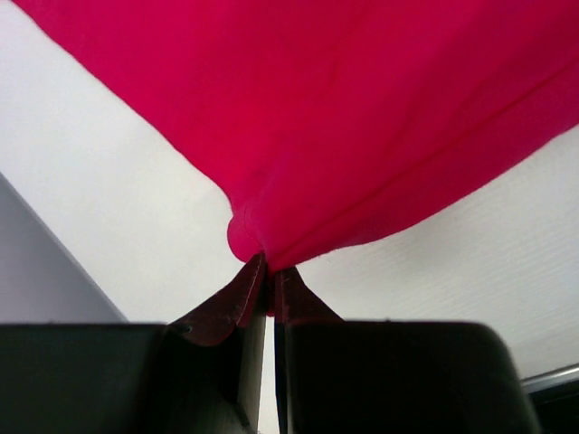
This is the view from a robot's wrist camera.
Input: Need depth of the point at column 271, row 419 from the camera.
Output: I'd say 0.296 meters.
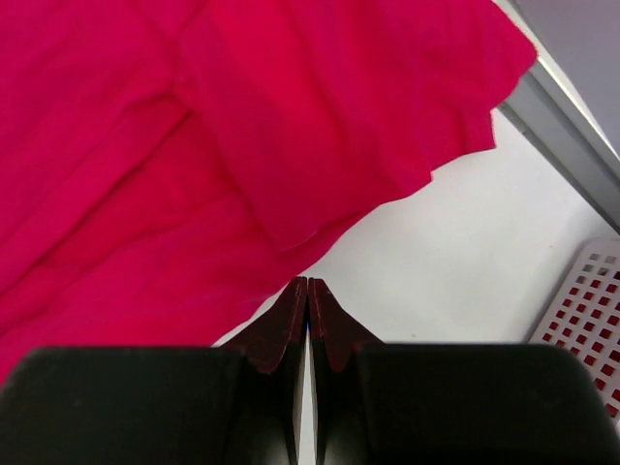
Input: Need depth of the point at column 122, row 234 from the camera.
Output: I'd say 0.205 meters.
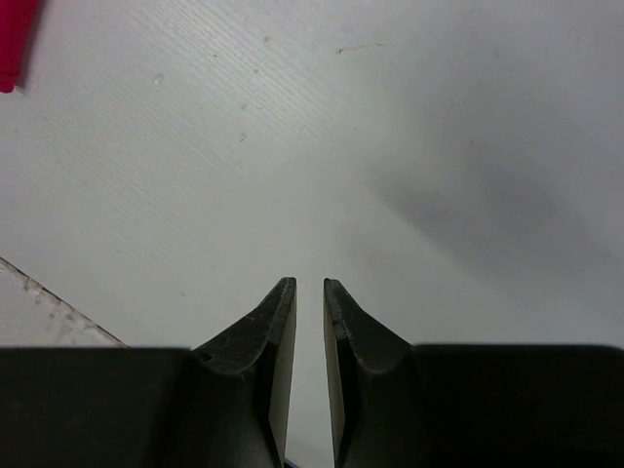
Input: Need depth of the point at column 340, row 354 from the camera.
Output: I'd say 0.077 meters.
